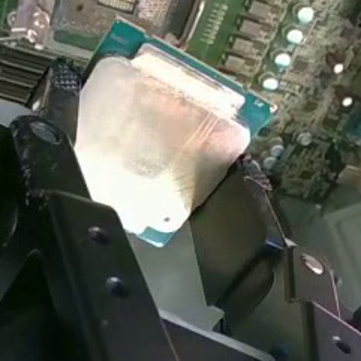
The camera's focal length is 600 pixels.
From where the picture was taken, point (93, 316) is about 7.1 cm away.
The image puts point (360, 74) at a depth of 33.3 cm.
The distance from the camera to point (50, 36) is 30.5 cm.
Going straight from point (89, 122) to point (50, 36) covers 18.3 cm.
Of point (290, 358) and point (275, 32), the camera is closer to point (290, 358).
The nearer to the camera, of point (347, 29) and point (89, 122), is point (89, 122).
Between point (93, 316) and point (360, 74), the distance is 29.3 cm.
